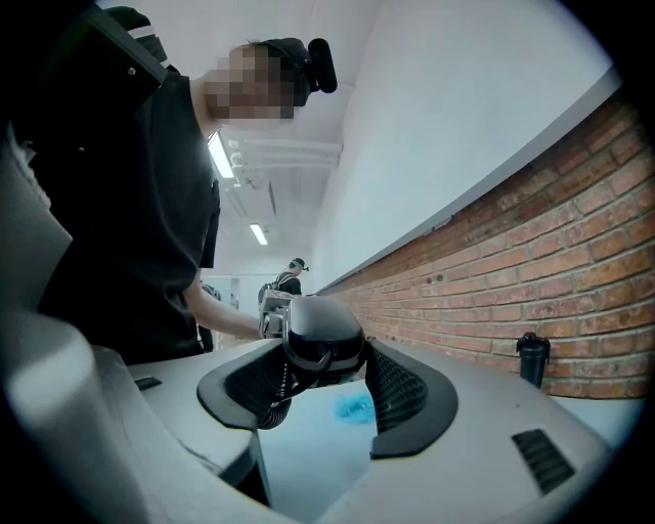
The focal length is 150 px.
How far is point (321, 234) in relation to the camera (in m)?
2.82

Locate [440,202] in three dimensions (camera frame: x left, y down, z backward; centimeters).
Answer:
(-40.0, -21.0, -45.4)

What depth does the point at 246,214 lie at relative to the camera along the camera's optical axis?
2.62m

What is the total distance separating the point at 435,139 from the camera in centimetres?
41.5

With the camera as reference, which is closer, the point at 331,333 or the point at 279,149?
the point at 331,333

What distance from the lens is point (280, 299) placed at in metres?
0.32

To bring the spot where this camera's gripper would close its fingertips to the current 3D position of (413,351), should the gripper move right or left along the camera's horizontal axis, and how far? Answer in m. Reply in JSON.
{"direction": "right", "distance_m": 0.056}

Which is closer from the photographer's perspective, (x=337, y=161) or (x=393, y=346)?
(x=393, y=346)

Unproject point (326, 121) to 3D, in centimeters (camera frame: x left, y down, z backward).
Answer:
(0.1, -163.5, -143.6)

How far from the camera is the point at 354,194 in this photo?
1257 mm

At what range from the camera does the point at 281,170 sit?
2.10 m

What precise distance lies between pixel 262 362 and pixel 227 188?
2.59 meters

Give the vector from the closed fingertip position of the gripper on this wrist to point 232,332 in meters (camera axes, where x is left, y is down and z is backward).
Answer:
(0.257, 0.145, -0.267)

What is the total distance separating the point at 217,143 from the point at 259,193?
3.261 ft

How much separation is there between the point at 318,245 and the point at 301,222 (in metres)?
0.85

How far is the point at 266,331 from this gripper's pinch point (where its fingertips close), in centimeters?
20.2

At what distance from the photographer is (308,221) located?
11.720 ft

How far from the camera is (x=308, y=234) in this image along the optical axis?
13.802 ft

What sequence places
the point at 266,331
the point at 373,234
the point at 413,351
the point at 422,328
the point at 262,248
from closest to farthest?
the point at 413,351
the point at 266,331
the point at 422,328
the point at 373,234
the point at 262,248

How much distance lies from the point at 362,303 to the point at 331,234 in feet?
3.55

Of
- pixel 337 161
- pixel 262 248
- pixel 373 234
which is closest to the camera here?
pixel 373 234

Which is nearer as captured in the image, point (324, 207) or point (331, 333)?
point (331, 333)

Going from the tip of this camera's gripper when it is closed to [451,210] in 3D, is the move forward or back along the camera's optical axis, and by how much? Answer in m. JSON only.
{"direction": "forward", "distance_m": 0.352}

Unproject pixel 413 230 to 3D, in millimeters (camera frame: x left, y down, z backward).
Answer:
(-386, -137, -628)

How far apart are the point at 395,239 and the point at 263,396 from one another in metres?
0.80

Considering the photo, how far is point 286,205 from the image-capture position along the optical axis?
9.598ft
